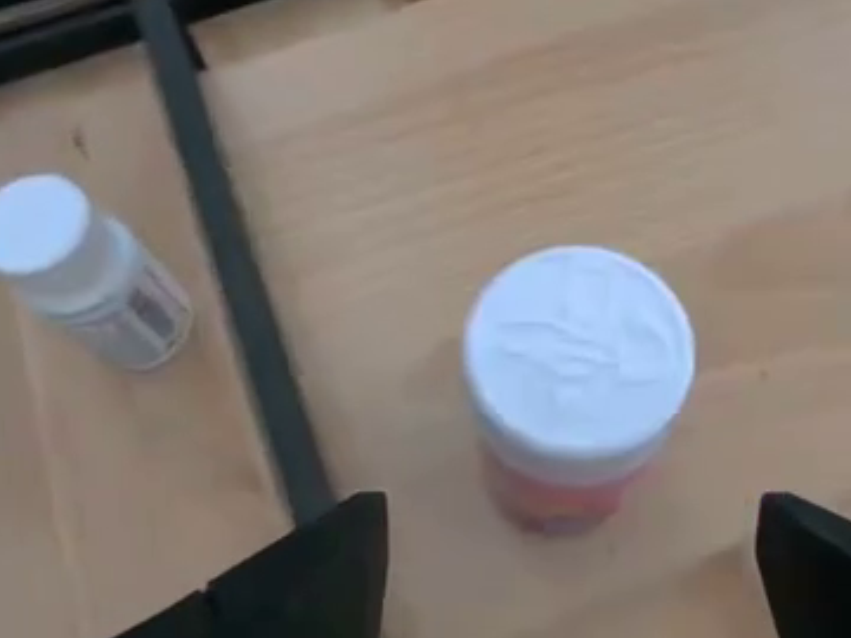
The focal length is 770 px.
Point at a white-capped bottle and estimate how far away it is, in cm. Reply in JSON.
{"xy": [72, 258], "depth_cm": 28.8}
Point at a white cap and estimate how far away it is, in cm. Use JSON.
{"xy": [575, 334], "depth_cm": 12.9}
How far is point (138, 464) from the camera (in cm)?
35.3
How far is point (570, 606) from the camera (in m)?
0.188
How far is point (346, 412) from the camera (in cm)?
20.5
